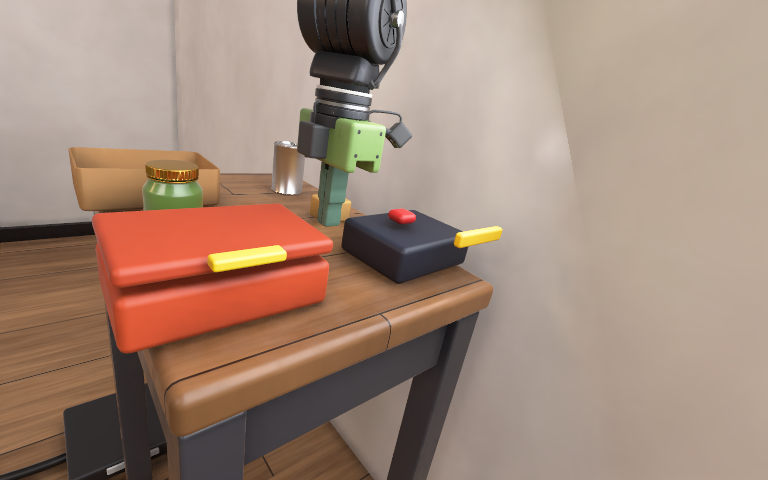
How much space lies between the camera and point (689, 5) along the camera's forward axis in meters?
0.419

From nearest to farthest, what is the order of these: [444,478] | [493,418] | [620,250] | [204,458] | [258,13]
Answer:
[204,458] → [620,250] → [493,418] → [444,478] → [258,13]

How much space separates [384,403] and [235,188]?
646 millimetres

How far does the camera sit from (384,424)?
955mm

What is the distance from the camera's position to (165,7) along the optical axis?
1.882 metres

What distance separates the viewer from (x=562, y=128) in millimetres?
538

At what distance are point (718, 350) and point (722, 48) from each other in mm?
348

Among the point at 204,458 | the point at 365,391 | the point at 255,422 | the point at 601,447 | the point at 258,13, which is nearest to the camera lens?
the point at 204,458

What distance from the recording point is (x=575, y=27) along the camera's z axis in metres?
0.509

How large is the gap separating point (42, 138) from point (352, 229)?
212.5 centimetres

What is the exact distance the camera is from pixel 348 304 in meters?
0.391

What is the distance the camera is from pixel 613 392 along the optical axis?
1.734 ft

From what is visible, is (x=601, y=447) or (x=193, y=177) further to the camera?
(x=601, y=447)

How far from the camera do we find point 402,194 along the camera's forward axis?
2.639 ft

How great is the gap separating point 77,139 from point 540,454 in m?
2.383

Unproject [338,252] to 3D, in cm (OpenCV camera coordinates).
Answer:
(-6.4, 1.8, 51.0)

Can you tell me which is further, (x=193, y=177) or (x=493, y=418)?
(x=493, y=418)

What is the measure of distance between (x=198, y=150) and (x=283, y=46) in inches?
39.94

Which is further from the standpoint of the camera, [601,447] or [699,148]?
[601,447]

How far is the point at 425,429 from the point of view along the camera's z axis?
0.552m

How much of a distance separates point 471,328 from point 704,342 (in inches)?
10.92

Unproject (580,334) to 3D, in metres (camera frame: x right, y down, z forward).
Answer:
(0.300, 0.144, 0.554)

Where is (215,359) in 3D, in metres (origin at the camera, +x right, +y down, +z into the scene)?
(-0.132, 0.094, 0.284)
